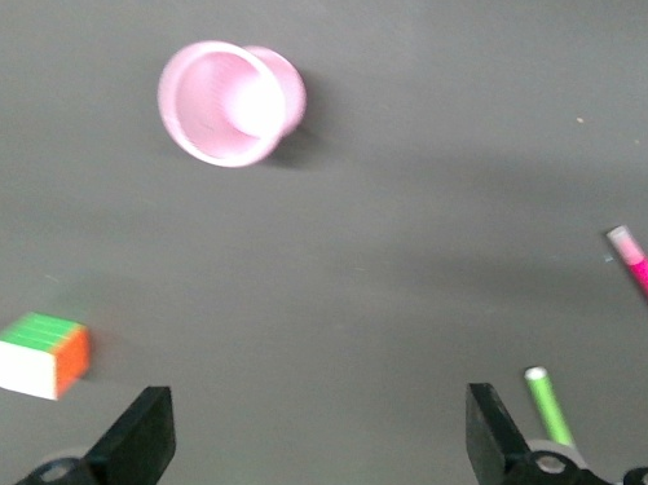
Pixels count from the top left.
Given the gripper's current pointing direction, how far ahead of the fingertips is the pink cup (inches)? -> I'd say 11.9 inches.
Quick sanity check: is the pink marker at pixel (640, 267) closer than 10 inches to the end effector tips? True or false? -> False.
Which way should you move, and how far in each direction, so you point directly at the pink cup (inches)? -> 3.9 inches left and 6.0 inches up in the end effector's frame.
